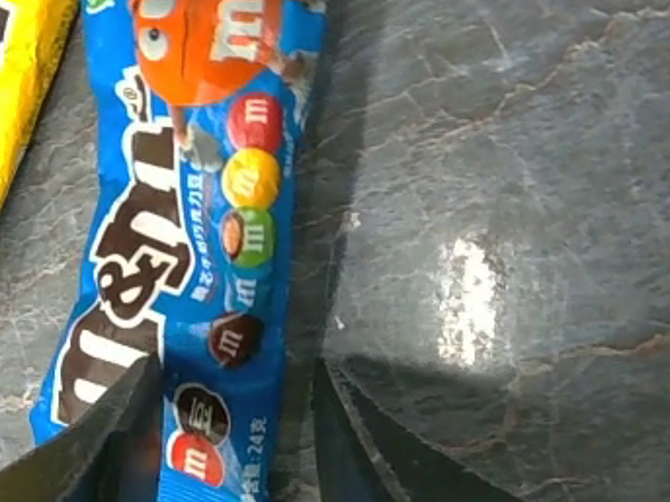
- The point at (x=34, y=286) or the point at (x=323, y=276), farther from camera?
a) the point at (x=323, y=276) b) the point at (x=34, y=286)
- b
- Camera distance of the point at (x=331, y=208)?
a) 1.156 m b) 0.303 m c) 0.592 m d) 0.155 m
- d
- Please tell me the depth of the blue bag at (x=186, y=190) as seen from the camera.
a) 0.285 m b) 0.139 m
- b
